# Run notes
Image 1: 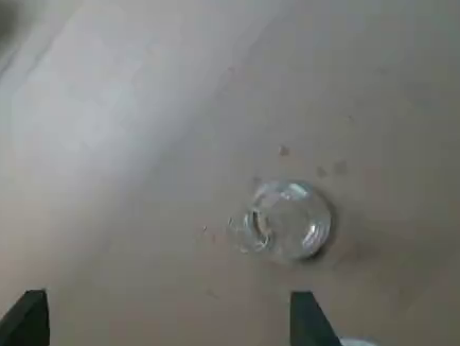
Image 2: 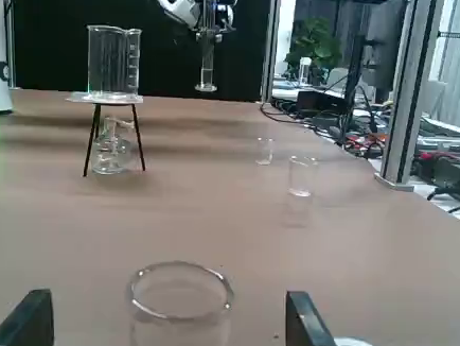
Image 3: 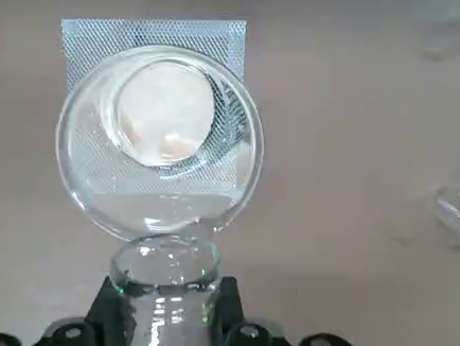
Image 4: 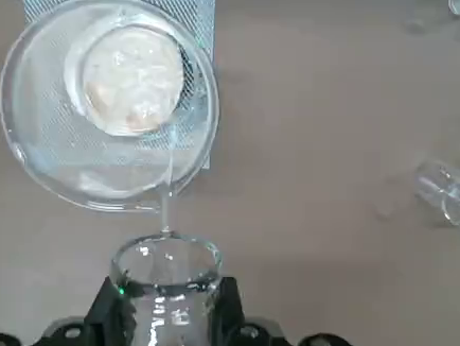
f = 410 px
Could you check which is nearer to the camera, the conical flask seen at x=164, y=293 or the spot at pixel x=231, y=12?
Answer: conical flask seen at x=164, y=293
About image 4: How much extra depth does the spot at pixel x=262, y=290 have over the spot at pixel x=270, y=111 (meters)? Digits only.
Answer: 0.071
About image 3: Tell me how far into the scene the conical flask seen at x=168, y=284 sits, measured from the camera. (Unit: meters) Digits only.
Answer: 0.137
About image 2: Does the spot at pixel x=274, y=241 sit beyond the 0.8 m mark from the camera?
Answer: No.
